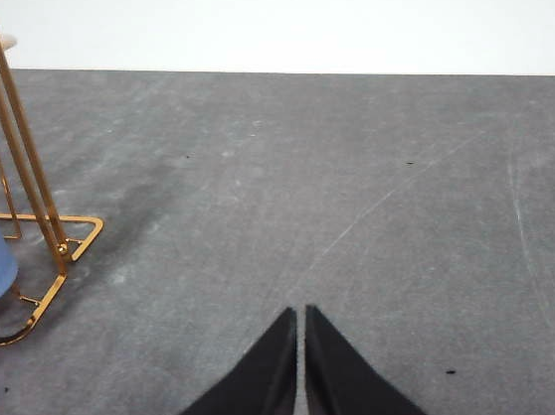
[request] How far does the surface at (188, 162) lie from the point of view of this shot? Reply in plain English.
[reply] I'd estimate 17.9 inches.
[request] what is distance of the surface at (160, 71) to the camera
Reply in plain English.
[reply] The camera is 28.0 inches from the surface at (160, 71).
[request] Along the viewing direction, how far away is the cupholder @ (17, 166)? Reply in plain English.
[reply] Estimated at 10.7 inches.
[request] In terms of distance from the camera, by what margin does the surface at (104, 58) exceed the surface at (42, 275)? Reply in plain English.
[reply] The surface at (104, 58) is farther by 15.5 inches.
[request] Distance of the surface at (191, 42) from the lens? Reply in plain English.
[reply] I'd estimate 26.9 inches.
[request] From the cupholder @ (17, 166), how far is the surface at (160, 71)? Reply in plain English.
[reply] I get 18.8 inches.
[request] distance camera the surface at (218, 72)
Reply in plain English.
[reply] I'd estimate 27.5 inches.
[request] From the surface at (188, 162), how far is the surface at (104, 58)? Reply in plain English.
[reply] Close to 14.3 inches.
